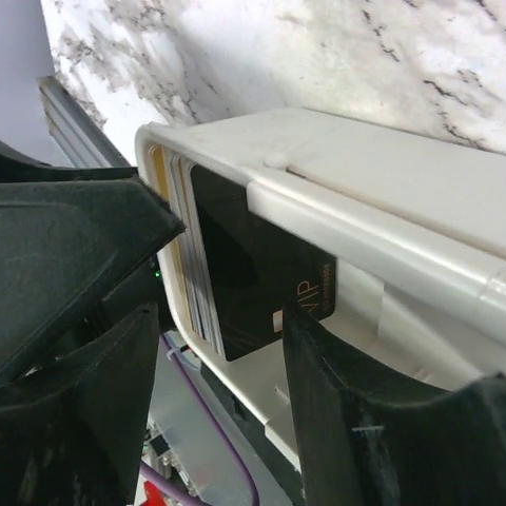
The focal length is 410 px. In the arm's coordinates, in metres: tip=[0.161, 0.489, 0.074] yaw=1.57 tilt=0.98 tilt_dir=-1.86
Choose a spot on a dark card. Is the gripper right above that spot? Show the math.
Dark card: pixel (264, 268)
Going straight down, the gripper lands at: (255, 292)
Error right in the image: about -0.002 m
Error up in the image: about 0.008 m
Image right, in the arm's axes = (cos(yaw), sin(yaw)) = (cos(1.57), sin(1.57)) = (0.001, 1.000)
Image up, in the arm's axes = (-sin(yaw), cos(yaw)) = (-1.000, 0.001)
Move = error right * image right + error up * image up = -0.002 * (0.001, 1.000) + 0.008 * (-1.000, 0.001) = (-0.008, -0.002) m
Goal = tip + move = (0.161, 0.489) + (-0.008, -0.002) = (0.153, 0.487) m
Length of the move = sqrt((-0.008)^2 + (-0.002)^2) = 0.008 m
Lined up (within 0.02 m)? 0.008 < 0.02, so yes
